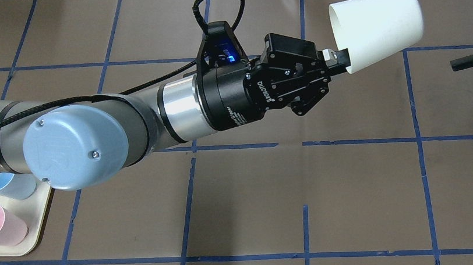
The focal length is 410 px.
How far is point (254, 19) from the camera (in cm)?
103.7
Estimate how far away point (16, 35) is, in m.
1.061
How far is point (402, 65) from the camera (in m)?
0.952
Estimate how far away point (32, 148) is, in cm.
36.1
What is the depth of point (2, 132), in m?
0.382
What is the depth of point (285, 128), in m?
0.903
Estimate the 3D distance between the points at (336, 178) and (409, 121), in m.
0.211
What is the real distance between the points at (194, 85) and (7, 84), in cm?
79.4
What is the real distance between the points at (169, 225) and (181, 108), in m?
0.433
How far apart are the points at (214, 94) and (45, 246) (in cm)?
61.2
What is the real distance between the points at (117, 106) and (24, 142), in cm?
9.3
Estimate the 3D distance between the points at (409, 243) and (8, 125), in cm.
66.7
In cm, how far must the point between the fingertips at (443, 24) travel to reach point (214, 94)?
25.7
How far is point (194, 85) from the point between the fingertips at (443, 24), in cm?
27.8
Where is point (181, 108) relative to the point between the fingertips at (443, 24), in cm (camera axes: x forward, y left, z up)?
4.1, 28.4, -8.4
